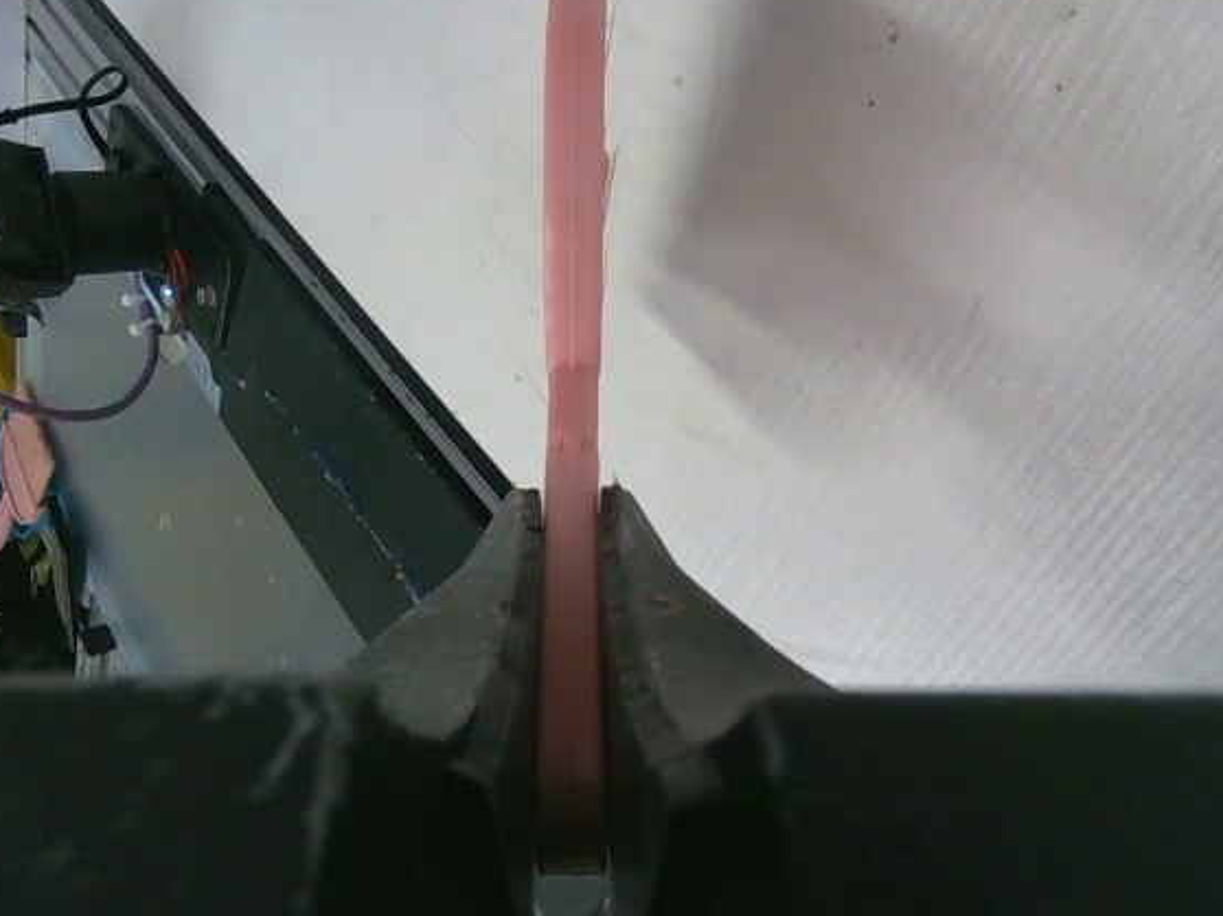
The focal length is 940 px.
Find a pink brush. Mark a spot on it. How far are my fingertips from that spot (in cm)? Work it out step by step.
Where the fingertips would meet: at (563, 498), depth: about 14.9 cm
Pink brush: at (23, 450), depth: about 93.9 cm
Ahead = object depth - fingertip depth = 93.9 - 14.9 = 79.0 cm
Right of the fingertips: about -54.6 cm
Down from the fingertips: about 4.8 cm
Total distance = sqrt(ahead^2 + right^2 + down^2) = sqrt(79.0^2 + (-54.6)^2 + 4.8^2) = 96.2 cm
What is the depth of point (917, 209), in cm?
24.2
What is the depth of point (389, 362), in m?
0.455
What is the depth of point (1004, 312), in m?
0.230
